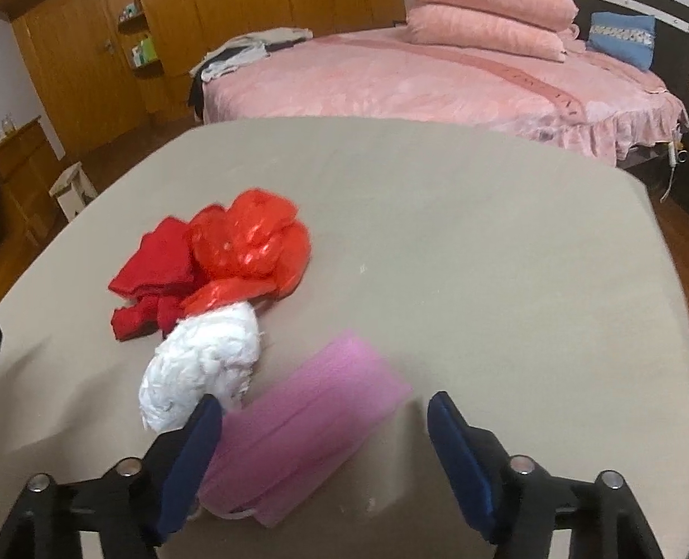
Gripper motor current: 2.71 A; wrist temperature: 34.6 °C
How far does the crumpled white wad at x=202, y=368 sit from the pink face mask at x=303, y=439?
4.3 cm
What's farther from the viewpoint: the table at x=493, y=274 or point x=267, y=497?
the table at x=493, y=274
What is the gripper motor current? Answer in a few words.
2.71 A
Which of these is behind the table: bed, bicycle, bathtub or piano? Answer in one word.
Bed
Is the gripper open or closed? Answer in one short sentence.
The gripper is open.
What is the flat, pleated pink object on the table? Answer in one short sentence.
It looks like a disposable face mask.
